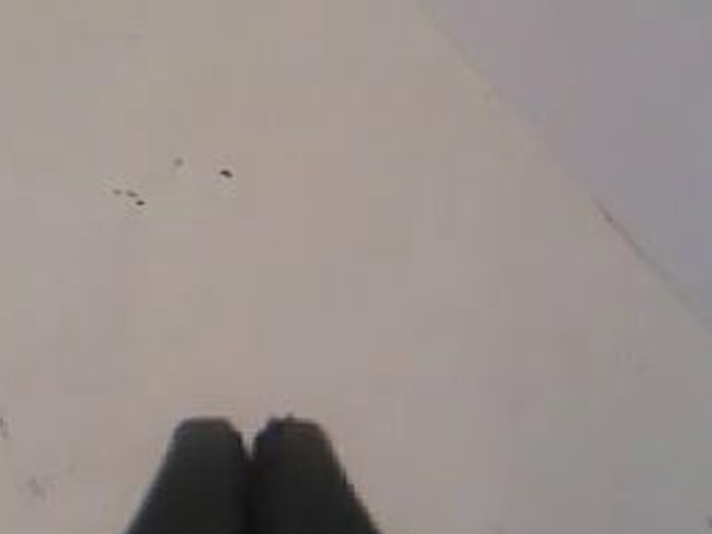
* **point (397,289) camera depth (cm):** 30.3
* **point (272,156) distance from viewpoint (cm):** 33.0
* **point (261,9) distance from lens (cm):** 36.8
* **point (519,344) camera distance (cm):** 29.4
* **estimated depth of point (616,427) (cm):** 28.1
